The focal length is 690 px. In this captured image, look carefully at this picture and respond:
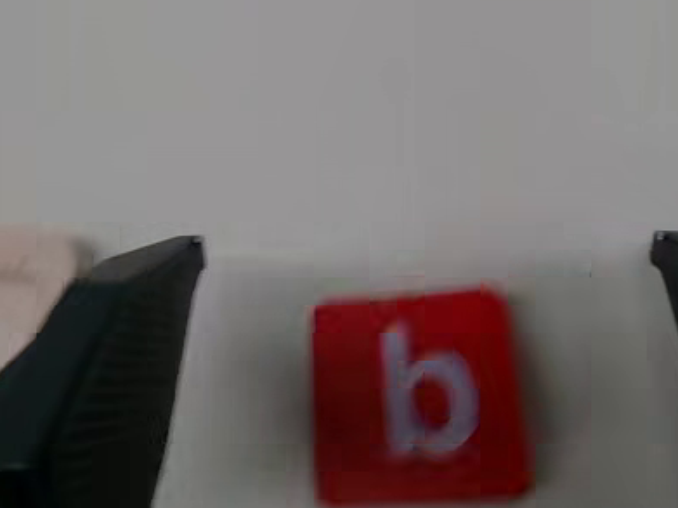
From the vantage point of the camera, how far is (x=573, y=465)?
98mm

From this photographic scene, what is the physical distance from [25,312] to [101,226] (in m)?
0.020

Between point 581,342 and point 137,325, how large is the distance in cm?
6.6

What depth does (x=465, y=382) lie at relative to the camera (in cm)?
9.8

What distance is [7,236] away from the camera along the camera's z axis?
0.418 ft

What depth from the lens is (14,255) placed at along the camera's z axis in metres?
0.124

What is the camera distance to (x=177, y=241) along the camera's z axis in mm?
99

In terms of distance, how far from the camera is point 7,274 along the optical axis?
0.400 feet

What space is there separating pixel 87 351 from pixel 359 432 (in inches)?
1.70

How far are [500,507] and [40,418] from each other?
0.208ft

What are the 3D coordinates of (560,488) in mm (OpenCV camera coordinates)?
(31, 32, 96)

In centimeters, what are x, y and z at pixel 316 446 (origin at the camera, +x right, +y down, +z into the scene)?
(-0.3, 2.6, 9.7)

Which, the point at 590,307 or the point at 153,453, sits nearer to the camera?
the point at 153,453

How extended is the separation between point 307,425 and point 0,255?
0.065m

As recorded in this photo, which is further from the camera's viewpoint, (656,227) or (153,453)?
(656,227)

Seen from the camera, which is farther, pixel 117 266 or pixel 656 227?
pixel 656 227

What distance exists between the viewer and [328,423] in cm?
9.8

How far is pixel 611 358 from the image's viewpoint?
10.3cm

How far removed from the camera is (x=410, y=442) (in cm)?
9.5

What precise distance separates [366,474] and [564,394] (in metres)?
0.032

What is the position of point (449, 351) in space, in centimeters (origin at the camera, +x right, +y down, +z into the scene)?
(1.6, 1.4, 10.0)
